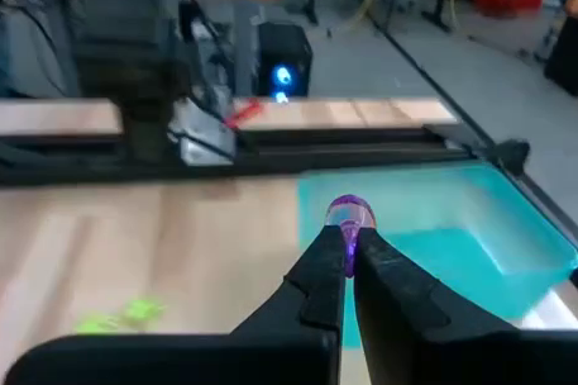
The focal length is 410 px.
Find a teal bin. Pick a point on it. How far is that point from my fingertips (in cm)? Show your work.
Where the fingertips would meet: pixel (357, 251), depth ≈ 10.9 cm
Teal bin: pixel (459, 220), depth ≈ 40.5 cm
Forward = object depth - fingertip depth = 40.5 - 10.9 = 29.6 cm
Right of the fingertips ≈ 12.9 cm
Down from the fingertips ≈ 2.0 cm
Total distance = sqrt(forward^2 + right^2 + down^2) = sqrt(29.6^2 + 12.9^2 + 2.0^2) = 32.4 cm
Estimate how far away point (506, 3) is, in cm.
459.2
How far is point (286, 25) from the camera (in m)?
2.088
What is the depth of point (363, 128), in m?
0.511
